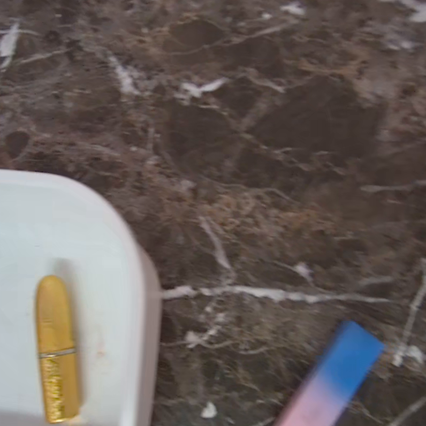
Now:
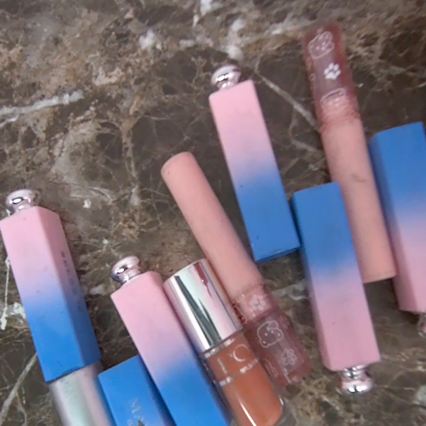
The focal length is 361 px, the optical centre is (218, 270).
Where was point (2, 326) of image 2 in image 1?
[395, 363]
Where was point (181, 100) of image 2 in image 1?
out of view
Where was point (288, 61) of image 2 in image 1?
out of view
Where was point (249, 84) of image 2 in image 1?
out of view
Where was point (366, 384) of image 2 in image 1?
out of view
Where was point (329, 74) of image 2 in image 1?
out of view
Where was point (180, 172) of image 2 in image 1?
out of view
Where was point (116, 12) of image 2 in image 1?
out of view
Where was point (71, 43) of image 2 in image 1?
out of view
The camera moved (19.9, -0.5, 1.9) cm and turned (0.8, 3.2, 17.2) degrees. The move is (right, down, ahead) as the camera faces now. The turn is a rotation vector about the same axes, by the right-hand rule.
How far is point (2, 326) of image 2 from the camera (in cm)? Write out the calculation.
Match in image 1: (395, 363)
Lens distortion: small, but non-square pixels can throw off triangulation
Depth by eye ≈ 17.7 cm
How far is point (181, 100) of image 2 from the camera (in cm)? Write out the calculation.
Match in image 1: out of view, so can't triangulate
Depth by eye ≈ 17.5 cm
